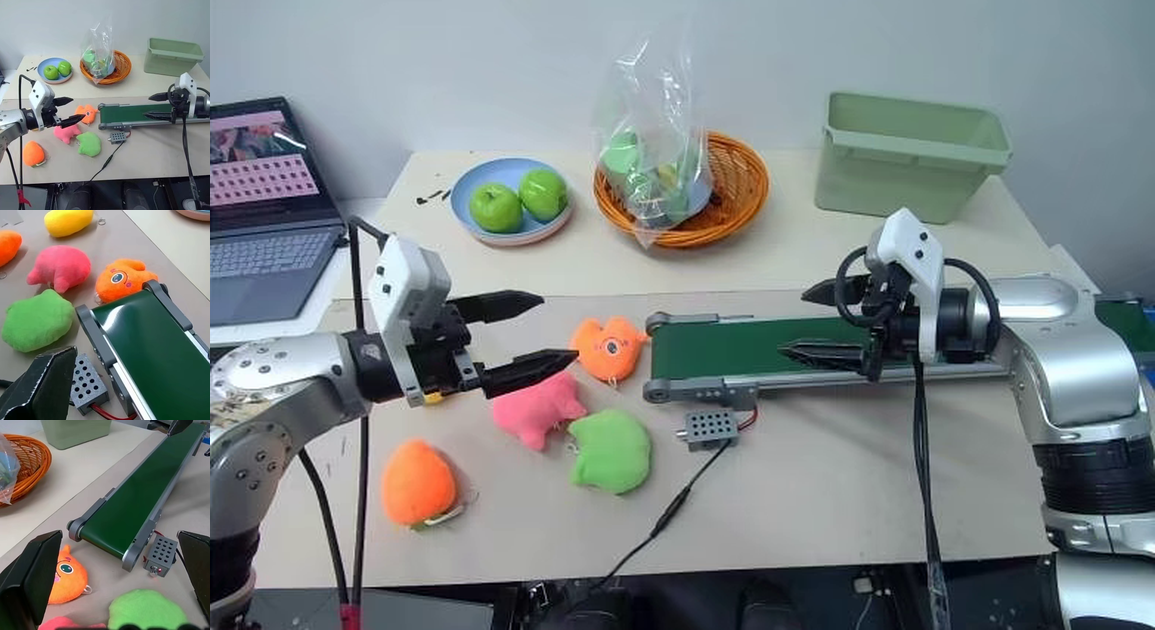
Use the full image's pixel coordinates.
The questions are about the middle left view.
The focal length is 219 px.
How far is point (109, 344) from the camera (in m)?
0.236
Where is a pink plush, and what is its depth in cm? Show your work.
Location: (60, 266)
Endpoints: (35, 261), (88, 276)
Apparent size = √((88 − 35)² + (276 − 261)²) = 55 px
True size ≈ 8.8 cm
Depth = focal length × true size / apparent size = 219 × 8.8 / 55 = 35.0 cm
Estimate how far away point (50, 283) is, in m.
0.340
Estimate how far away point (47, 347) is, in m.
0.301
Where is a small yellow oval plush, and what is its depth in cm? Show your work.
Location: (68, 221)
Endpoints: (44, 223), (90, 223)
Apparent size = 90 − 44 = 46 px
True size ≈ 9.0 cm
Depth = focal length × true size / apparent size = 219 × 9.0 / 46 = 42.8 cm
